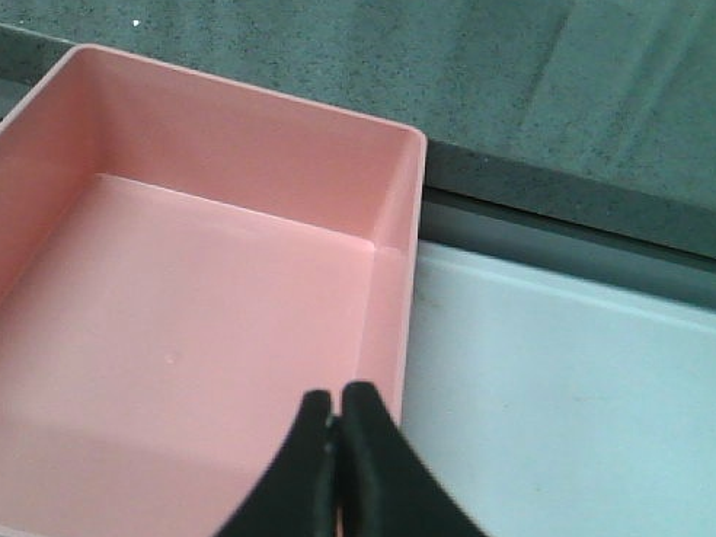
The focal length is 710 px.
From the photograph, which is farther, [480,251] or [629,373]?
[480,251]

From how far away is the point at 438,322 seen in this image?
1.663ft

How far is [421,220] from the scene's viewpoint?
0.558m

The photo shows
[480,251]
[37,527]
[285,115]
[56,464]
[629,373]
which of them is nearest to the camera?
[37,527]

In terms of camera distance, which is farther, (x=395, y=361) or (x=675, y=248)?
(x=675, y=248)

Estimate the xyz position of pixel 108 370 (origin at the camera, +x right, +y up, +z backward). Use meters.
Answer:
(-0.143, -0.058, -0.411)

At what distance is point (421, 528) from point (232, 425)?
0.345 meters

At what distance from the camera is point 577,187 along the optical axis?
20.09 inches

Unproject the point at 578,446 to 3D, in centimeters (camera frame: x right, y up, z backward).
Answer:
(13.7, -11.0, -45.8)

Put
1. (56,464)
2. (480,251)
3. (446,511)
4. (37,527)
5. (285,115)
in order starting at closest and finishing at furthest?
(446,511)
(37,527)
(56,464)
(285,115)
(480,251)

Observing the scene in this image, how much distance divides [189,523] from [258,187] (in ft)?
0.812

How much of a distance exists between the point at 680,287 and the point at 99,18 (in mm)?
485

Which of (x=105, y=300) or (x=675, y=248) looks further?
(x=675, y=248)

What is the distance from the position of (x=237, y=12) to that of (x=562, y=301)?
1.117ft

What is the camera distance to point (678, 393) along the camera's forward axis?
0.513 metres

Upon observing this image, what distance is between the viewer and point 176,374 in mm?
420

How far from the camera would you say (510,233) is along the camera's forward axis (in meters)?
0.557

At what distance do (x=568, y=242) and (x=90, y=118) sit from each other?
36.3 centimetres

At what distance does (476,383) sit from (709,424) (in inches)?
6.43

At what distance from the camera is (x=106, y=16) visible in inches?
20.19

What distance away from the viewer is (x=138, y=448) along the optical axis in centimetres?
38.2

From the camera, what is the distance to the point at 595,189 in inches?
20.07

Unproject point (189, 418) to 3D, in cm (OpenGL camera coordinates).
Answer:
(-9.4, -8.4, -40.2)
